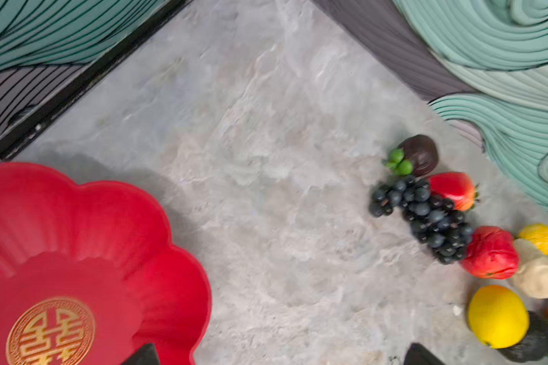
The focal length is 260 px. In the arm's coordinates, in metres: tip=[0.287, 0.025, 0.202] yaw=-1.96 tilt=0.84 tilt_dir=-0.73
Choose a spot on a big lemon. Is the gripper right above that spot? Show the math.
Big lemon: at (498, 316)
Going straight down, the gripper lands at: (214, 317)
Gap right in the picture ~ 0.370 m
Gap up in the picture ~ -0.008 m
Picture right, in the arm's axes = (cos(yaw), sin(yaw)) = (cos(-1.96), sin(-1.96)) = (-0.379, -0.925)
Picture up, in the arm's axes = (-sin(yaw), cos(yaw)) = (0.925, -0.379)
Move = gap right * picture right + gap up * picture up = 0.370 * (-0.379, -0.925) + (-0.008) * (0.925, -0.379) = (-0.148, -0.339) m
Target = tip + move = (0.287, 0.025) + (-0.148, -0.339) = (0.139, -0.314) m
Distance to move = sqrt((-0.148)**2 + (-0.339)**2) = 0.370 m
Lined up (within 0.02 m)? 0.370 >= 0.02, so no
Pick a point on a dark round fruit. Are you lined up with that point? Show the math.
Dark round fruit: at (420, 154)
Going straight down, the gripper lands at: (214, 317)
Gap right in the picture ~ 0.271 m
Gap up in the picture ~ 0.199 m
Picture right, in the arm's axes = (cos(yaw), sin(yaw)) = (cos(-1.96), sin(-1.96)) = (-0.379, -0.925)
Picture up, in the arm's axes = (-sin(yaw), cos(yaw)) = (0.925, -0.379)
Move = gap right * picture right + gap up * picture up = 0.271 * (-0.379, -0.925) + 0.199 * (0.925, -0.379) = (0.081, -0.326) m
Target = tip + move = (0.287, 0.025) + (0.081, -0.326) = (0.368, -0.301) m
Distance to move = sqrt(0.081**2 + (-0.326)**2) = 0.336 m
Lined up (within 0.02 m)? 0.336 >= 0.02, so no
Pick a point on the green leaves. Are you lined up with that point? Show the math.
Green leaves: at (399, 162)
Going straight down, the gripper lands at: (214, 317)
Gap right in the picture ~ 0.256 m
Gap up in the picture ~ 0.196 m
Picture right, in the arm's axes = (cos(yaw), sin(yaw)) = (cos(-1.96), sin(-1.96)) = (-0.379, -0.925)
Picture up, in the arm's axes = (-sin(yaw), cos(yaw)) = (0.925, -0.379)
Move = gap right * picture right + gap up * picture up = 0.256 * (-0.379, -0.925) + 0.196 * (0.925, -0.379) = (0.084, -0.311) m
Target = tip + move = (0.287, 0.025) + (0.084, -0.311) = (0.371, -0.286) m
Distance to move = sqrt(0.084**2 + (-0.311)**2) = 0.322 m
Lined up (within 0.02 m)? 0.322 >= 0.02, so no
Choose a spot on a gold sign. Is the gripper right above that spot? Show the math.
Gold sign: at (50, 338)
Going straight down, the gripper lands at: (214, 317)
Gap right in the picture ~ -0.137 m
Gap up in the picture ~ -0.011 m
Picture right, in the arm's axes = (cos(yaw), sin(yaw)) = (cos(-1.96), sin(-1.96)) = (-0.379, -0.925)
Picture up, in the arm's axes = (-sin(yaw), cos(yaw)) = (0.925, -0.379)
Move = gap right * picture right + gap up * picture up = -0.137 * (-0.379, -0.925) + (-0.011) * (0.925, -0.379) = (0.042, 0.131) m
Target = tip + move = (0.287, 0.025) + (0.042, 0.131) = (0.329, 0.156) m
Distance to move = sqrt(0.042**2 + 0.131**2) = 0.138 m
Lined up (within 0.02 m)? 0.138 >= 0.02, so no
